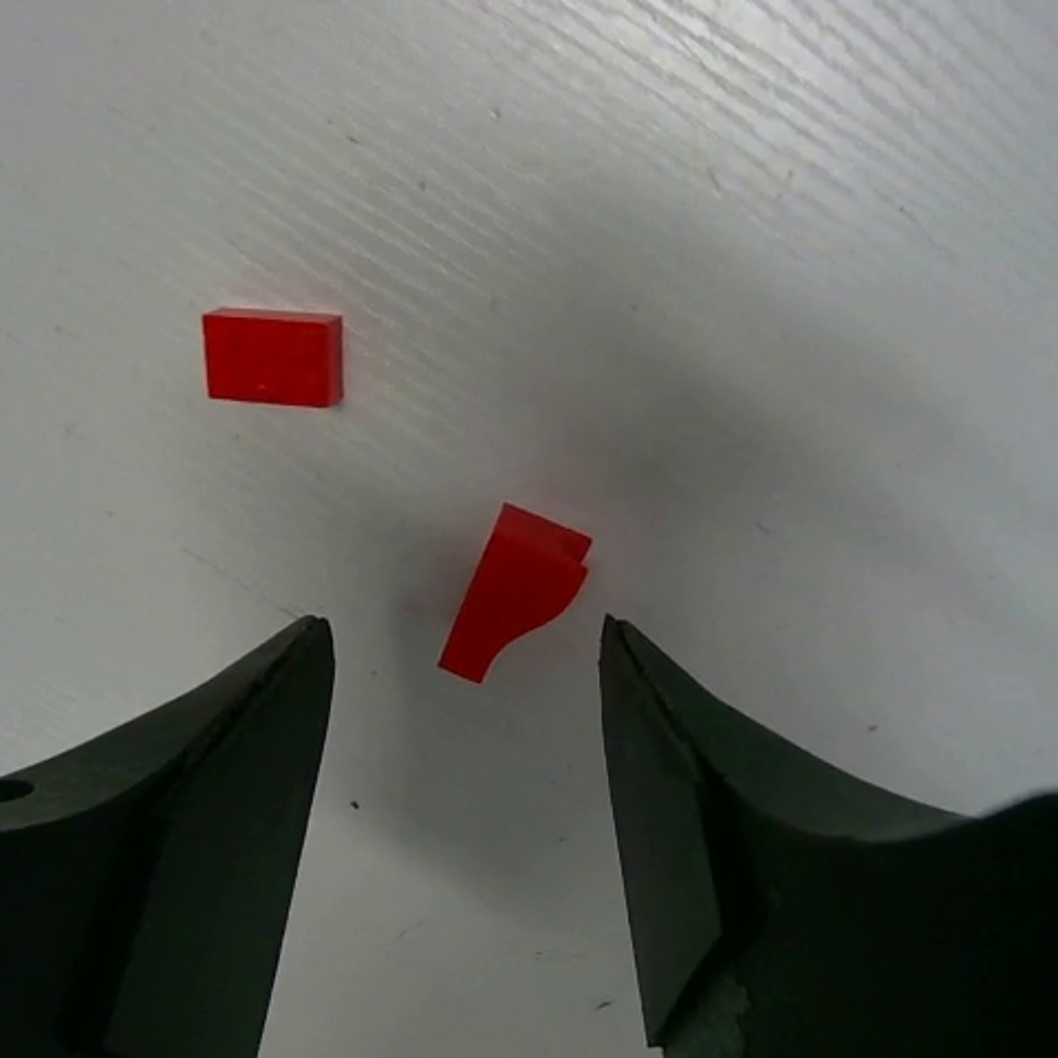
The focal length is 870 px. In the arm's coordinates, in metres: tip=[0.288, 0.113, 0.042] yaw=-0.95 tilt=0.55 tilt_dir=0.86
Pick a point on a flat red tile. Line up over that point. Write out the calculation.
Flat red tile: at (274, 358)
Where the gripper would land: (480, 598)
Error right in the picture: about -0.040 m
Error up in the picture: about 0.043 m
Picture right, in the arm's axes = (cos(yaw), sin(yaw)) = (cos(-0.95), sin(-0.95)) = (0.582, -0.813)
Picture up, in the arm's axes = (-sin(yaw), cos(yaw)) = (0.813, 0.582)
Move = error right * picture right + error up * picture up = -0.040 * (0.582, -0.813) + 0.043 * (0.813, 0.582) = (0.012, 0.058) m
New position = tip + move = (0.288, 0.113) + (0.012, 0.058) = (0.300, 0.171) m
Distance to move = sqrt(0.012^2 + 0.058^2) = 0.059 m
Already lined up (within 0.02 m)? 0.059 >= 0.02, so no
